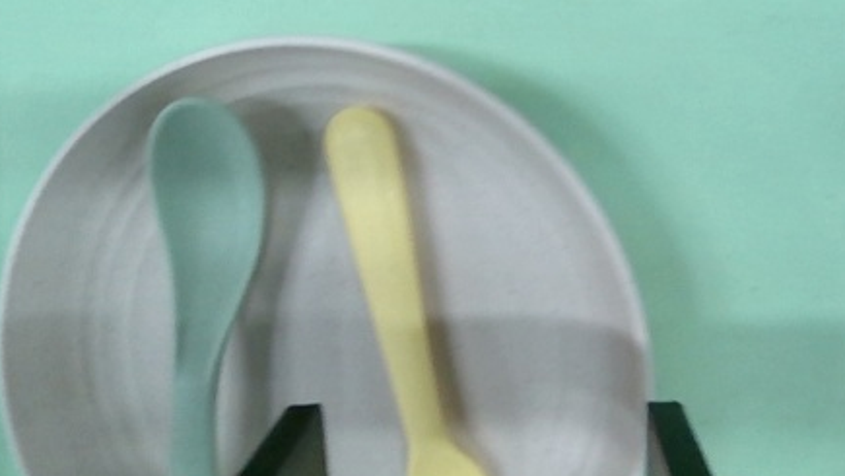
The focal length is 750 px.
Input: When adding a border on one side to centre the spoon near 208,185, which side is left without a border, right or left?
Output: Right
Input: If the spoon near 208,185 were pushed sideways toward the image's nearest edge, would it go left or right?
Output: Left
